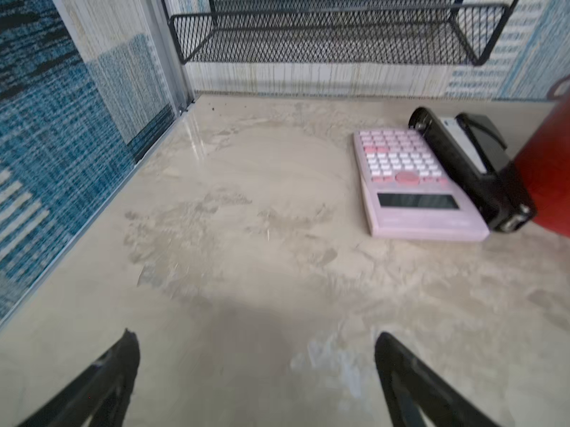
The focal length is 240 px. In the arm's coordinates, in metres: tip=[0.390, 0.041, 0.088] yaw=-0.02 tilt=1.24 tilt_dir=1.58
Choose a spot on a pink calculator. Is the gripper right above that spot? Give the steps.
Pink calculator: at (409, 184)
Spot straight below the gripper: (264, 384)
Error right in the image ≈ 0.140 m
Error up in the image ≈ 0.137 m
Image right, in the arm's axes = (cos(yaw), sin(yaw)) = (cos(-0.02), sin(-0.02)) = (1.000, -0.020)
Image up, in the arm's axes = (-sin(yaw), cos(yaw)) = (0.020, 1.000)
Move = error right * image right + error up * image up = 0.140 * (1.000, -0.020) + 0.137 * (0.020, 1.000) = (0.143, 0.134) m
Target = tip + move = (0.390, 0.041) + (0.143, 0.134) = (0.533, 0.175) m
Length of the move = sqrt(0.143^2 + 0.134^2) = 0.196 m
Lined up (within 0.02 m)? 0.196 >= 0.02, so no
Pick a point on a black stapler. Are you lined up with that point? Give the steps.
Black stapler: at (472, 166)
Spot straight below the gripper: (264, 384)
Error right in the image ≈ 0.185 m
Error up in the image ≈ 0.135 m
Image right, in the arm's axes = (cos(yaw), sin(yaw)) = (cos(-0.02), sin(-0.02)) = (1.000, -0.020)
Image up, in the arm's axes = (-sin(yaw), cos(yaw)) = (0.020, 1.000)
Move = error right * image right + error up * image up = 0.185 * (1.000, -0.020) + 0.135 * (0.020, 1.000) = (0.188, 0.131) m
Target = tip + move = (0.390, 0.041) + (0.188, 0.131) = (0.578, 0.172) m
Length of the move = sqrt(0.188^2 + 0.131^2) = 0.229 m
Lined up (within 0.02 m)? 0.229 >= 0.02, so no
